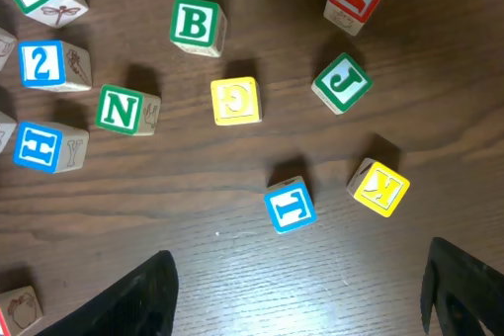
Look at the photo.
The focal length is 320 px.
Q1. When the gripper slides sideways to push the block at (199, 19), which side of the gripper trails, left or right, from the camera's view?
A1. right

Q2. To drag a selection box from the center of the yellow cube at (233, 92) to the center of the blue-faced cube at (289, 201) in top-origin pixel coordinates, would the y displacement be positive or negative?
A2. positive

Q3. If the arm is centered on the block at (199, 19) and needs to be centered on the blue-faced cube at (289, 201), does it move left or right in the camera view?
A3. right

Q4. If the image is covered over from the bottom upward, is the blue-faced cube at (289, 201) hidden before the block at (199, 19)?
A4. yes

